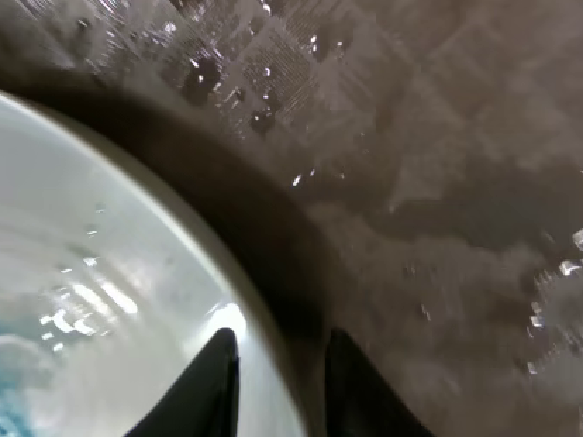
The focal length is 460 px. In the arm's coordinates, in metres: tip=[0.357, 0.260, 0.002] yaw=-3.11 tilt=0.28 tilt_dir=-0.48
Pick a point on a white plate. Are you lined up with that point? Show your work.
White plate: pixel (40, 284)
Spot straight below the gripper: (290, 325)
Gap right in the picture ≈ -0.064 m
Gap up in the picture ≈ 0.003 m
Picture right, in the arm's axes = (cos(yaw), sin(yaw)) = (cos(-3.11), sin(-3.11)) = (-1.000, -0.032)
Picture up, in the arm's axes = (-sin(yaw), cos(yaw)) = (0.032, -1.000)
Move = gap right × picture right + gap up × picture up = -0.064 × (-1.000, -0.032) + 0.003 × (0.032, -1.000) = (0.064, -0.001) m
New position = tip + move = (0.357, 0.260) + (0.064, -0.001) = (0.421, 0.259) m
Length of the move = √(0.064² + (-0.001)²) = 0.064 m
Lined up (within 0.02 m)? 0.064 ≥ 0.02, so no
